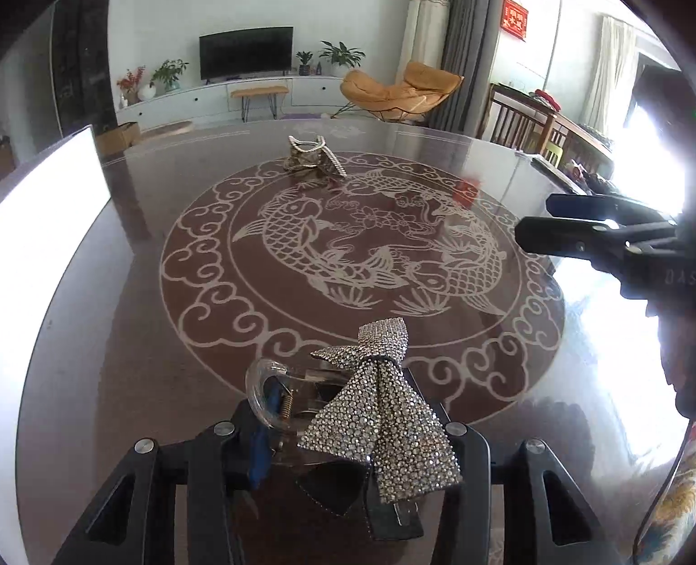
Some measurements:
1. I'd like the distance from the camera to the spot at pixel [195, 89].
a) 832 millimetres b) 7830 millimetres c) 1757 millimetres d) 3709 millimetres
c
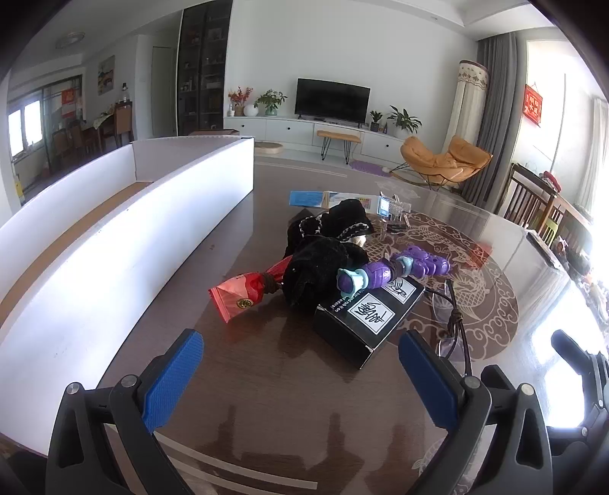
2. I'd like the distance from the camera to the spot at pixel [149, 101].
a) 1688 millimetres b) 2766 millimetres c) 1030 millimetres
b
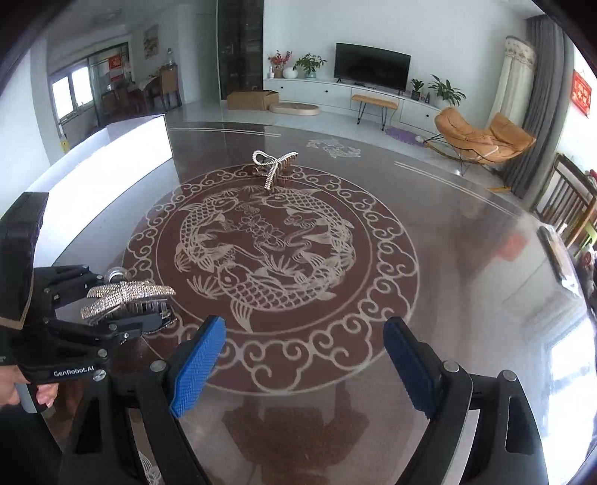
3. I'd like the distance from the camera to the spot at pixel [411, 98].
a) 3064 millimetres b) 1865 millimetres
b
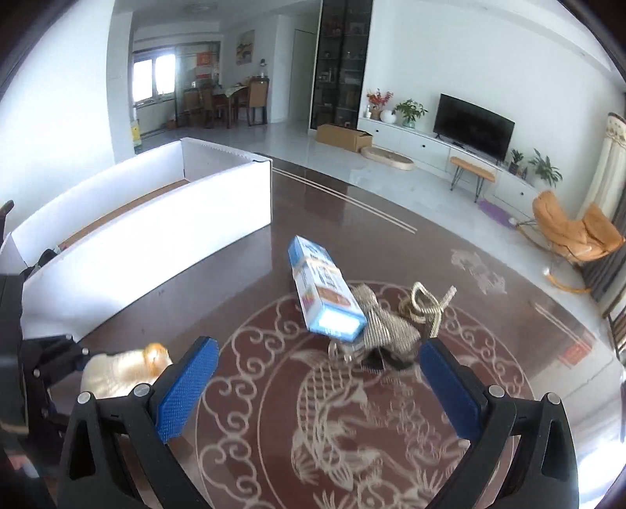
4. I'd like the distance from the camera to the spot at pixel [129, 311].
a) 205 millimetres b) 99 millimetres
a
